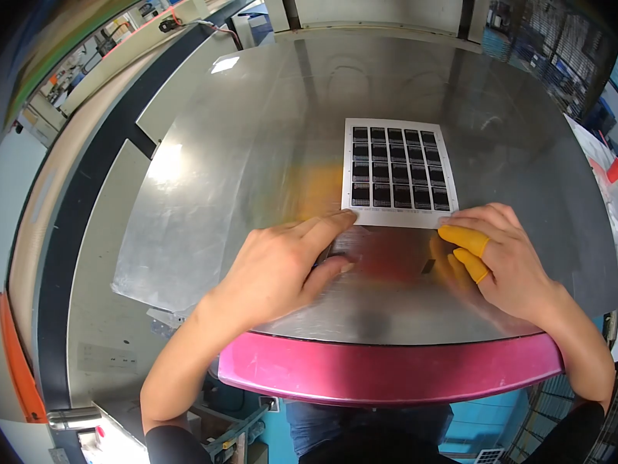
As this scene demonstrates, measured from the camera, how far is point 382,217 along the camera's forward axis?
0.264 metres

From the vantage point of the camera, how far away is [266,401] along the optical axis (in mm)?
909

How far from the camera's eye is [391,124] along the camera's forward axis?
0.319 metres

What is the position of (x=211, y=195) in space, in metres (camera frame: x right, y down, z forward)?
(-0.143, -0.054, 0.324)

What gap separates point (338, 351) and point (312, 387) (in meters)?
0.048

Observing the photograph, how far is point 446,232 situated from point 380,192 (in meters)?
0.095

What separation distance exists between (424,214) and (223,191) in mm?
270

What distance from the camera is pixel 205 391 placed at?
0.975m

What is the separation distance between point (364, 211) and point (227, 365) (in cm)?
24.1

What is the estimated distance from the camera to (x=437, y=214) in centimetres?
25.6

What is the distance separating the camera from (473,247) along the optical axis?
0.186m

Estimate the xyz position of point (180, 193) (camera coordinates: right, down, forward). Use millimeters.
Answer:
(-207, -64, 340)

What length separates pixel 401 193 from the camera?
0.274 metres

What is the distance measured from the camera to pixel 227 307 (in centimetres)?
20.0

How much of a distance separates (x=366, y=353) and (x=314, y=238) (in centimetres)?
13.0

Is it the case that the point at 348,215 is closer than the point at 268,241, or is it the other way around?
the point at 268,241

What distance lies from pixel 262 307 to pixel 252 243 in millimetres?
60

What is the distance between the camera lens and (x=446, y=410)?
359 millimetres

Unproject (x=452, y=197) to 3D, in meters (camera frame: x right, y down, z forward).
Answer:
(0.182, -0.046, 0.259)
